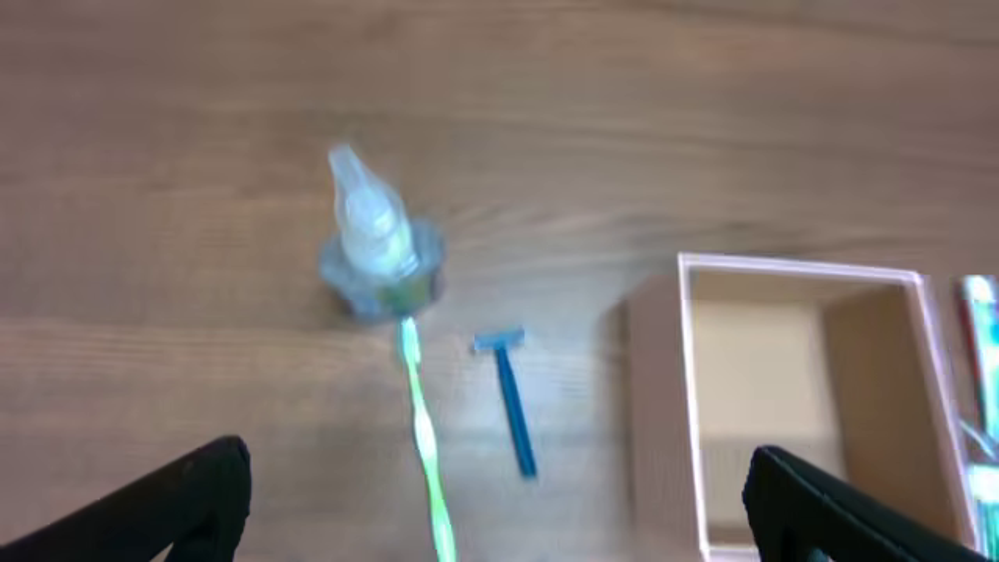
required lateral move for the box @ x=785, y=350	right
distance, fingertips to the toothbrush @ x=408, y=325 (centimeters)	32.4
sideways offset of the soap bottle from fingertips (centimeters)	left: 7.1
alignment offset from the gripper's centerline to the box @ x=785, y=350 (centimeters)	right: 25.1; down: 17.7
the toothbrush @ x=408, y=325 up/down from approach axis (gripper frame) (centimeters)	down: 13.9
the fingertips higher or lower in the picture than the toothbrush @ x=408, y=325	lower
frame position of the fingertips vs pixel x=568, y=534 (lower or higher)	higher
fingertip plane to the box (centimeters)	30.4
